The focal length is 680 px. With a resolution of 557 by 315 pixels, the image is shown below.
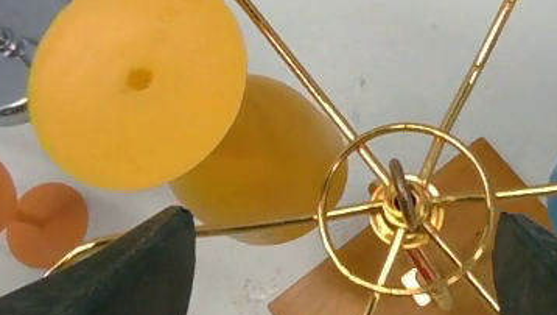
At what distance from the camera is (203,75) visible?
0.721 feet

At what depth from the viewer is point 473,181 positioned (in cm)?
51.2

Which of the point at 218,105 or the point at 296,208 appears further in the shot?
the point at 296,208

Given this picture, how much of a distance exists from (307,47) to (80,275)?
19.93 inches

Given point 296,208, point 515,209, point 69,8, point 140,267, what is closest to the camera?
point 140,267

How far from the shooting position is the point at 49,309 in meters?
0.091

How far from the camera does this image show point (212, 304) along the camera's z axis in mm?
556

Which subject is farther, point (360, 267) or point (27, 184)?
point (27, 184)

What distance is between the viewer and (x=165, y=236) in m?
0.128

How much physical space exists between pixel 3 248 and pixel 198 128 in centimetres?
46.0

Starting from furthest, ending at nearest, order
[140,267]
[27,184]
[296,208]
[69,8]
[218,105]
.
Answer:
[27,184] → [296,208] → [69,8] → [218,105] → [140,267]

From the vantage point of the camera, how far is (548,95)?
1.741ft

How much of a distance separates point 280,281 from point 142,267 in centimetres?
44.2

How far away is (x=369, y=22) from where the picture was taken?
0.588 m

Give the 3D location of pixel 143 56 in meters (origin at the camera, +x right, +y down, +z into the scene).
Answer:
(-0.043, -0.033, 0.227)

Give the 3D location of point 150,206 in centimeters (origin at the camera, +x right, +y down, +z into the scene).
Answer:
(-10.7, 4.1, 59.3)

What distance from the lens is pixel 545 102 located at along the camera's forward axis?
1.740 ft

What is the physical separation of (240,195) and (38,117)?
0.317 ft

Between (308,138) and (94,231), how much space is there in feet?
1.093

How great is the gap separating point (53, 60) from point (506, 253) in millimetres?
167

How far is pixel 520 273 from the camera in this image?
120mm

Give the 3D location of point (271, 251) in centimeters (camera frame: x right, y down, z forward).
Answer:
(-0.4, 7.6, 55.6)

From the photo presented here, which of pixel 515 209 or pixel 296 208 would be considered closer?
pixel 296 208
